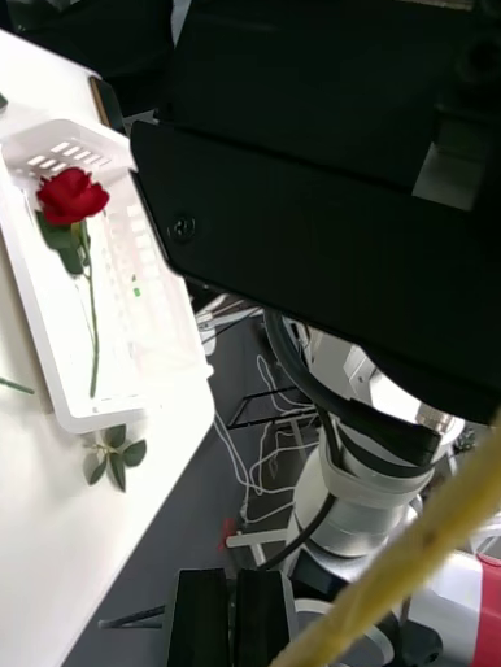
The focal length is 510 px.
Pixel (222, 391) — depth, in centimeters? 321.7
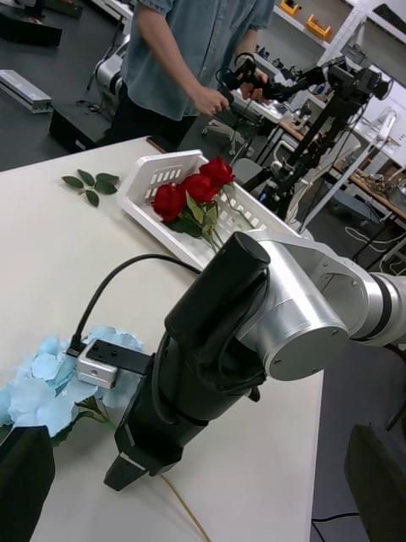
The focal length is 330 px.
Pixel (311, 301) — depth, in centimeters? 23.0
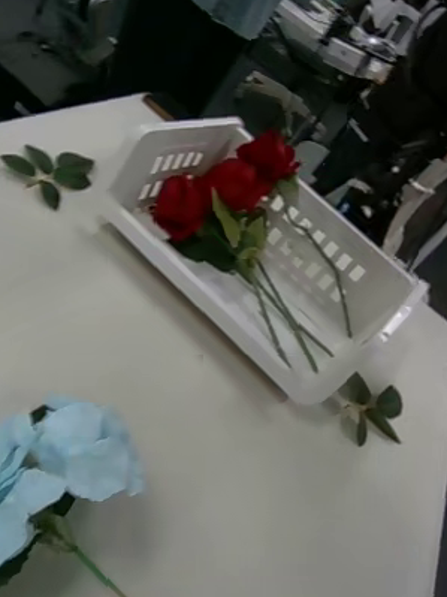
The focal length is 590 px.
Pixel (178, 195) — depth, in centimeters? 73.6
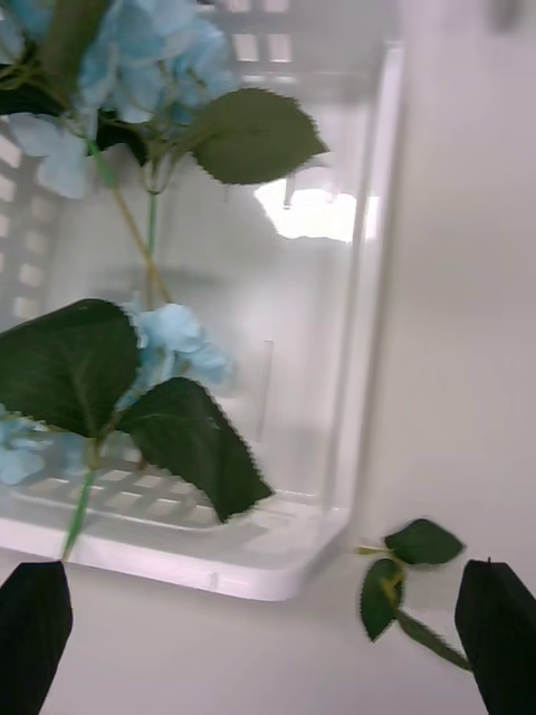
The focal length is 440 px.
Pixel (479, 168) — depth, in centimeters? 32.2
